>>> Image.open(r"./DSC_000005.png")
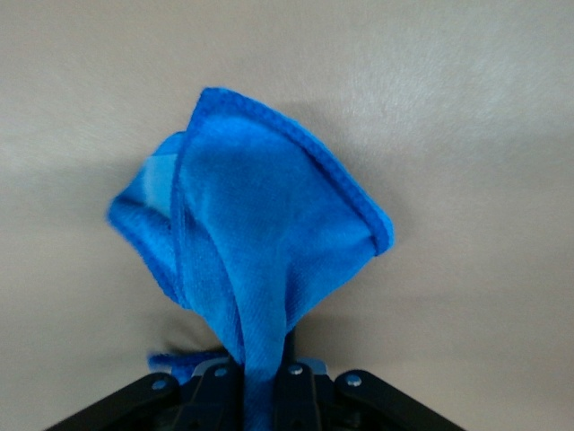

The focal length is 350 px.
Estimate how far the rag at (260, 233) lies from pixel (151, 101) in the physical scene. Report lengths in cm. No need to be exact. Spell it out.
eight centimetres
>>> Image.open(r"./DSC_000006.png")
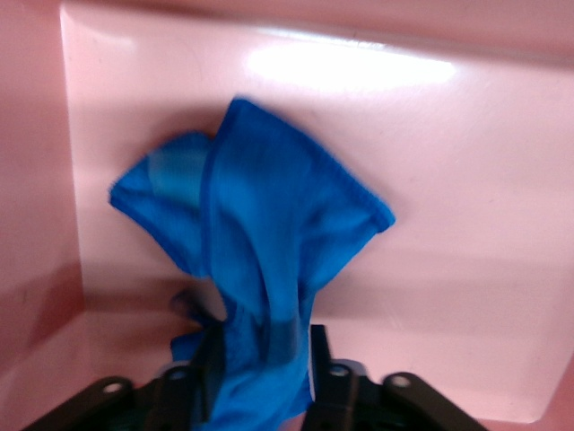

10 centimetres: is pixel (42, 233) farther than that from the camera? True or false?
true
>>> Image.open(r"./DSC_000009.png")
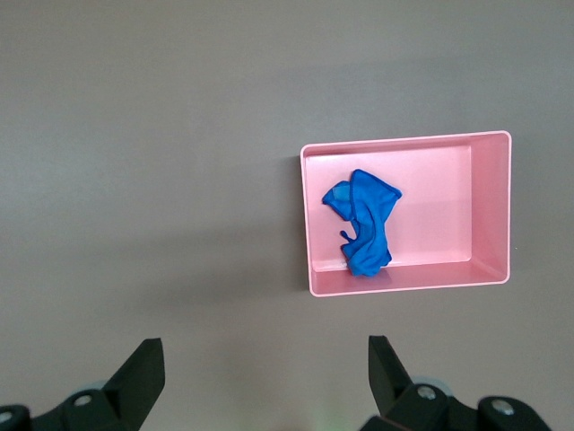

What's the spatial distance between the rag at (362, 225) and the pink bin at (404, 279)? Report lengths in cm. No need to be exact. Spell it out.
twelve centimetres
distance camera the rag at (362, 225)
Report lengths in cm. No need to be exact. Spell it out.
sixty-one centimetres
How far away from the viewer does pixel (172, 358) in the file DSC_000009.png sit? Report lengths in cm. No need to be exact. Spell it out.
sixty-eight centimetres
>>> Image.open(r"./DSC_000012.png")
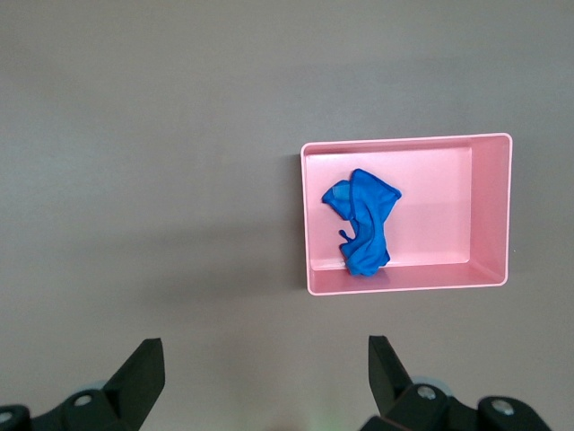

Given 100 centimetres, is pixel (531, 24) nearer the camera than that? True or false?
true
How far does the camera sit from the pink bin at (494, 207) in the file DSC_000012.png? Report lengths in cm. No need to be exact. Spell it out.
fifty-seven centimetres
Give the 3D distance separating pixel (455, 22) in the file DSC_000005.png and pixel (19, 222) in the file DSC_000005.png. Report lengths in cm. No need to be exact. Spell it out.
twenty-two centimetres
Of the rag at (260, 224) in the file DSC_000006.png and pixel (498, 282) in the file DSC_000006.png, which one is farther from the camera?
pixel (498, 282) in the file DSC_000006.png
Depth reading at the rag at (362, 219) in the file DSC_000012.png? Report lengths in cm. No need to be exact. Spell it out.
sixty-one centimetres
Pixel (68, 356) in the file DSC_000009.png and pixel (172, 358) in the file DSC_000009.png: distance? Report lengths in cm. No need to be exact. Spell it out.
twenty-one centimetres
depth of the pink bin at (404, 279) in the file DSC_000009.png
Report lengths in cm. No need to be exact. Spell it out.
fifty-nine centimetres
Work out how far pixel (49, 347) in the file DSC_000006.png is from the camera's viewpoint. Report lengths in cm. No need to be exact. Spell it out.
nineteen centimetres
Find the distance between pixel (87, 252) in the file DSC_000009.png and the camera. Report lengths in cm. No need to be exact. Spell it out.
sixty-six centimetres
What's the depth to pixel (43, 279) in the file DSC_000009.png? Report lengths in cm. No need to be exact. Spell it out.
sixty-six centimetres
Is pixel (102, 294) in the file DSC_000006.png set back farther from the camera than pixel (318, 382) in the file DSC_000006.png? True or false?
true
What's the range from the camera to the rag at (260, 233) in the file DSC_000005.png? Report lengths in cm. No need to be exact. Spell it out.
fourteen centimetres
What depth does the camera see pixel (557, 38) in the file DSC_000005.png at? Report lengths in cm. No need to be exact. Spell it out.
fourteen centimetres
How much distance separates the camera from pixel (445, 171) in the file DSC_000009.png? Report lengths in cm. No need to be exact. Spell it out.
sixty-two centimetres
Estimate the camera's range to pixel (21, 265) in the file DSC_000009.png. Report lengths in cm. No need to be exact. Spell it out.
sixty-six centimetres
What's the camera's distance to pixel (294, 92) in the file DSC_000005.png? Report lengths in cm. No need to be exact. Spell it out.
fifteen centimetres
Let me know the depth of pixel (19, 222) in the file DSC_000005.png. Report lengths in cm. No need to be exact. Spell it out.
seventeen centimetres
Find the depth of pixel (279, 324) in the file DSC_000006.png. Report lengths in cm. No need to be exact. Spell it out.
sixteen centimetres
